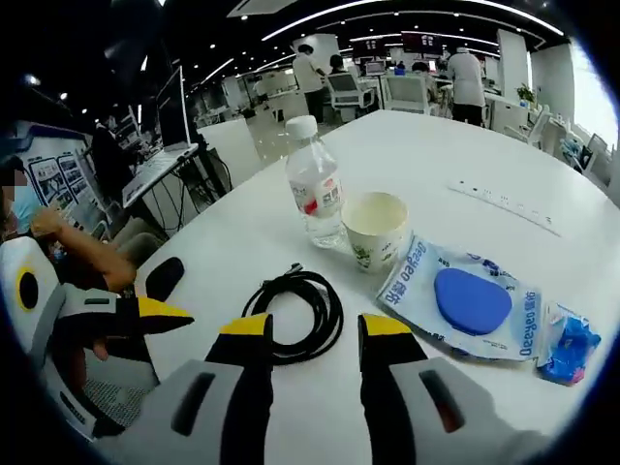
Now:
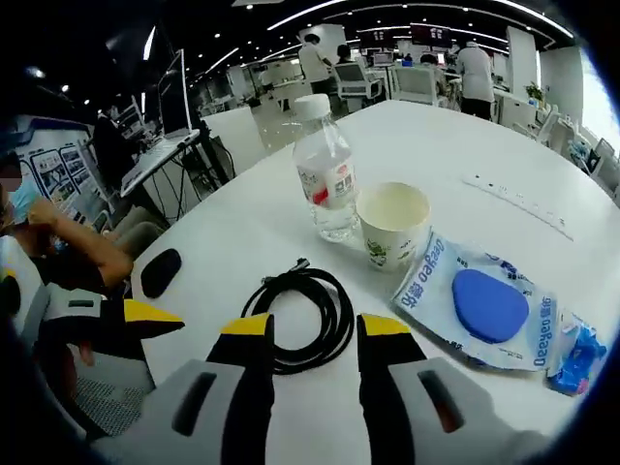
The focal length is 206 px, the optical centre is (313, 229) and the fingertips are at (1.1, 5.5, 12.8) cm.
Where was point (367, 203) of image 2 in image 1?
[352, 212]
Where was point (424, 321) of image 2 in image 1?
[408, 315]
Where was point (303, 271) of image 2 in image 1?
[297, 274]
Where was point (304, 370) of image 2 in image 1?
[298, 362]
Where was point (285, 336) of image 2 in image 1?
[281, 333]
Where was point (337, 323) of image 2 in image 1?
[327, 320]
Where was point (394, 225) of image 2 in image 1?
[375, 230]
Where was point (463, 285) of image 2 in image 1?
[445, 283]
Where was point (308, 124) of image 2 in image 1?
[298, 142]
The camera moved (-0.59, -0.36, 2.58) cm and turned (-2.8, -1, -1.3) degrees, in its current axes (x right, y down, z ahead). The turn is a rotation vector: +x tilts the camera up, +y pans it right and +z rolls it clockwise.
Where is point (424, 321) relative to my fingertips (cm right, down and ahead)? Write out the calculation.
Same point in image 1: (408, 315)
Lens distortion: too large to triangulate
Depth ≈ 15.5 cm
Right of the camera ≈ 10.3 cm
Down from the camera ≈ 8.5 cm
Offset = (right, down, depth) - fingertips = (10.3, 8.5, 15.5) - (1.1, 5.5, 12.8) = (9.2, 3.0, 2.7) cm
Between the fingers? no
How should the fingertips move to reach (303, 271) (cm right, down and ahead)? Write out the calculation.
Same point in image 1: (297, 274)
Lens distortion: small
With the camera's turn undone = (297, 274) rotated by (2.8, 1, 1.3) degrees = (300, 263)
Parallax in y = 263 - 271 = -8 px, too small to triangulate
Depth ≈ 21.2 cm
Right of the camera ≈ -1.0 cm
Down from the camera ≈ 4.5 cm
Offset = (right, down, depth) - fingertips = (-1.0, 4.5, 21.2) - (1.1, 5.5, 12.8) = (-2.1, -1.0, 8.4) cm
Between the fingers? no
